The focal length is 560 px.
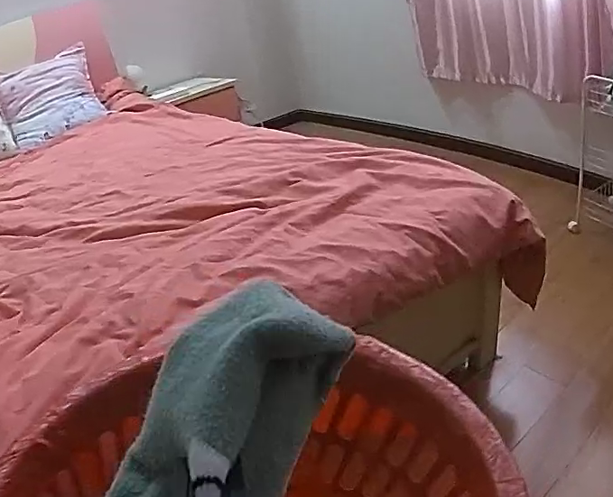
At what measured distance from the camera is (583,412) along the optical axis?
1129 mm

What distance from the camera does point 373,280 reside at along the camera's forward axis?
871 mm

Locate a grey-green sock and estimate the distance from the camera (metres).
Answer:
(239, 377), 0.111 metres

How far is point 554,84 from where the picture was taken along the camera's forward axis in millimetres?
1967

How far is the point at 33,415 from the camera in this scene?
24.95 inches

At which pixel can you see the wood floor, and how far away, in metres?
(609, 458), 1.006 metres

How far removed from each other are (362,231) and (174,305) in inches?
13.66

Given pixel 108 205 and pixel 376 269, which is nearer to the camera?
pixel 376 269

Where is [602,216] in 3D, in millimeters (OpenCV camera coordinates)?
(1116, -159, 1877)

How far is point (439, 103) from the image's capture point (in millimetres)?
2598

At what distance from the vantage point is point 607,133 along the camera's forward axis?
6.351 feet

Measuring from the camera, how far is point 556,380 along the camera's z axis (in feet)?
4.05

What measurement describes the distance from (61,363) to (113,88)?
190.9cm

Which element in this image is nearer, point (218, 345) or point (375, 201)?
point (218, 345)

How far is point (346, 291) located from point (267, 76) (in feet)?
8.41

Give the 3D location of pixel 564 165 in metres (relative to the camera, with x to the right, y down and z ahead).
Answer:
(1.119, -0.390, 2.205)

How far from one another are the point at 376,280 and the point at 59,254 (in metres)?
0.67

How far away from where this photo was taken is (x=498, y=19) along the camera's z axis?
2.11 meters

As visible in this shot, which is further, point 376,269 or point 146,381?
point 376,269
